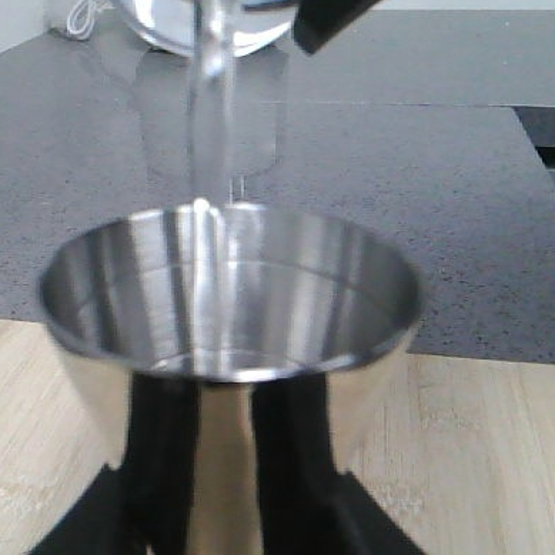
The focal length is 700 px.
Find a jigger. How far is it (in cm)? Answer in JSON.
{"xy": [233, 337], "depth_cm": 11.0}
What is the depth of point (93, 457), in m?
0.248
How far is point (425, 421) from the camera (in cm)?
26.0
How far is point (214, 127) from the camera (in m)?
0.112
